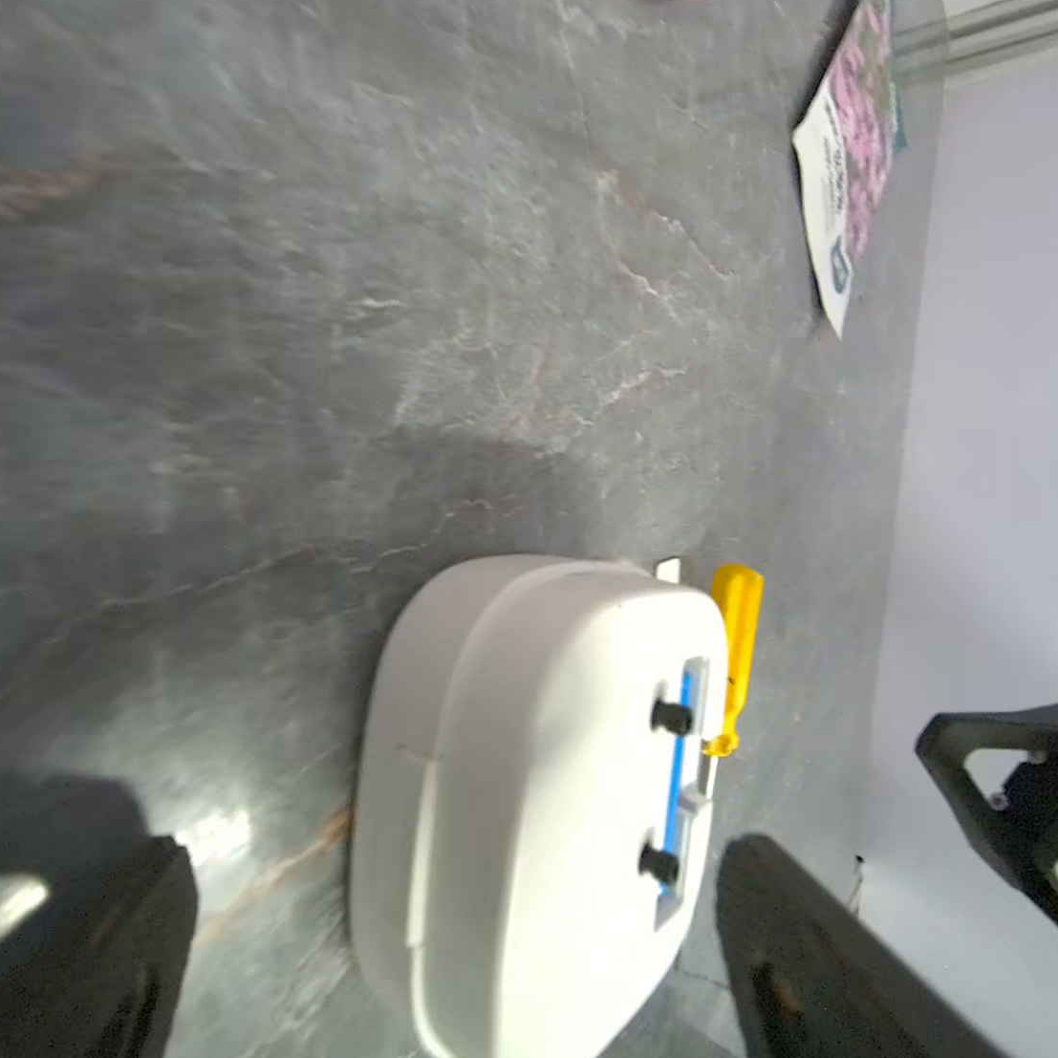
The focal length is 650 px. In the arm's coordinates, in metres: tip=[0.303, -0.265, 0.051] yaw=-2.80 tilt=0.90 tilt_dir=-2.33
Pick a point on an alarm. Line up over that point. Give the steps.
Alarm: pixel (534, 783)
Going straight down, the gripper lands at: (305, 787)
Offset right in the image ≈ 0.017 m
Offset up in the image ≈ 0.007 m
Image right, in the arm's axes = (cos(yaw), sin(yaw)) = (cos(-2.80), sin(-2.80)) = (-0.942, -0.335)
Image up, in the arm's axes = (-sin(yaw), cos(yaw)) = (0.335, -0.942)
Move = offset right × image right + offset up × image up = 0.017 × (-0.942, -0.335) + 0.007 × (0.335, -0.942) = (-0.014, -0.012) m
Target = tip + move = (0.303, -0.265) + (-0.014, -0.012) = (0.289, -0.277) m
Length of the move = √((-0.014)² + (-0.012)²) = 0.018 m
Lined up before moving (within 0.02 m)? 0.018 < 0.02, so yes
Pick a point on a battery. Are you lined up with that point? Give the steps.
Battery: pixel (674, 783)
Going straight down, the gripper lands at: (305, 787)
Offset right in the image ≈ 0.070 m
Offset up in the image ≈ -0.013 m
Image right, in the arm's axes = (cos(yaw), sin(yaw)) = (cos(-2.80), sin(-2.80)) = (-0.942, -0.335)
Image up, in the arm's axes = (-sin(yaw), cos(yaw)) = (0.335, -0.942)
Move = offset right × image right + offset up × image up = 0.070 × (-0.942, -0.335) + (-0.013) × (0.335, -0.942) = (-0.070, -0.011) m
Target = tip + move = (0.303, -0.265) + (-0.070, -0.011) = (0.233, -0.276) m
Length of the move = √((-0.070)² + (-0.011)²) = 0.071 m
Lined up (within 0.02 m)? 0.071 ≥ 0.02, so no
